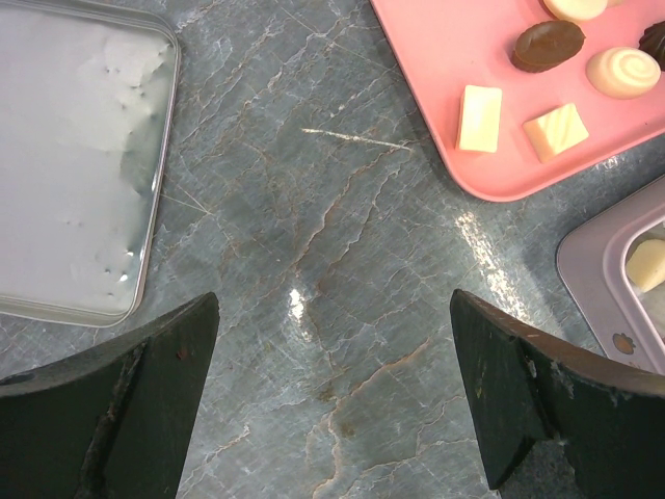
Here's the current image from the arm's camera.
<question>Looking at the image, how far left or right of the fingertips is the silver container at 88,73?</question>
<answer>left 147 mm</answer>
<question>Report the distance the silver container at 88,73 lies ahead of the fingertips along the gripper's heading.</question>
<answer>155 mm</answer>
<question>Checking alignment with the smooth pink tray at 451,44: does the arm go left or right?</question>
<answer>right</answer>
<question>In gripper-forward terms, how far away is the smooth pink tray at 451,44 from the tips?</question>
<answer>166 mm</answer>
